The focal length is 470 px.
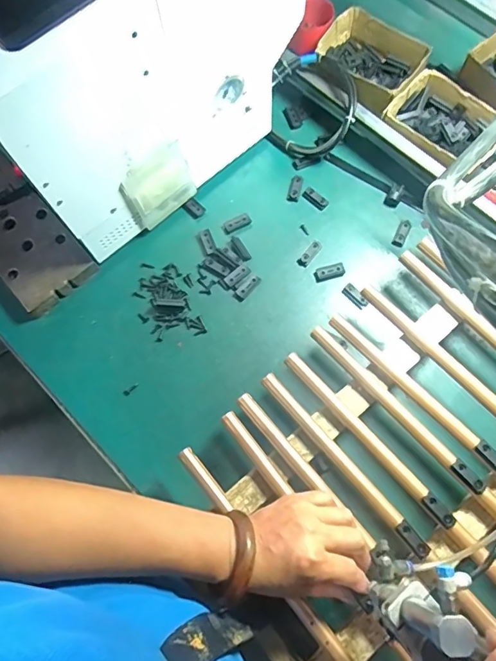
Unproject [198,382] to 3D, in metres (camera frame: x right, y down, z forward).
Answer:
(-0.060, 0.063, 0.578)

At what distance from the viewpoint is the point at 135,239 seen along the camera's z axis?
0.63m

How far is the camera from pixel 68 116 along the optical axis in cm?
40.2

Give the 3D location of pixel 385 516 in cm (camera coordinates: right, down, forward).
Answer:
(13.4, 18.2, 46.0)

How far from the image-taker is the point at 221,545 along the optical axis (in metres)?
0.41

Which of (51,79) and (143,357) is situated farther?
(143,357)

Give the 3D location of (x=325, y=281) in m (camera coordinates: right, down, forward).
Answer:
(0.099, -0.063, 0.601)

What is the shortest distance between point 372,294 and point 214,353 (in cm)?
20.2

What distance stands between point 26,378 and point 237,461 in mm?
1147

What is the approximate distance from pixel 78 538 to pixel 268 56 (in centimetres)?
52.8

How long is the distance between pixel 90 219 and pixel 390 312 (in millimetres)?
353

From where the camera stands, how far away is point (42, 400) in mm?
1444

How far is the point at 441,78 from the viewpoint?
2.063 feet

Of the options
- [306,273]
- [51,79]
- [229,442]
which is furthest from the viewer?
[306,273]

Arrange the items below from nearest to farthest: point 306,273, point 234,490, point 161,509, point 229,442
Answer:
point 161,509 → point 234,490 → point 229,442 → point 306,273

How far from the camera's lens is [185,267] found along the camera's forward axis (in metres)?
0.62

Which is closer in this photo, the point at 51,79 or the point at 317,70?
the point at 51,79

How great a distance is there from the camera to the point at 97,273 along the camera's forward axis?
2.038 feet

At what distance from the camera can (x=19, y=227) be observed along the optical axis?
630mm

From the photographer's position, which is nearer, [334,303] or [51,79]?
[51,79]

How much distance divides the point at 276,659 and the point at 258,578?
12.7 centimetres

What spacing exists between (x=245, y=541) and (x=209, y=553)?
0.108 feet

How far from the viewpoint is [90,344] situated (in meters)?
0.60
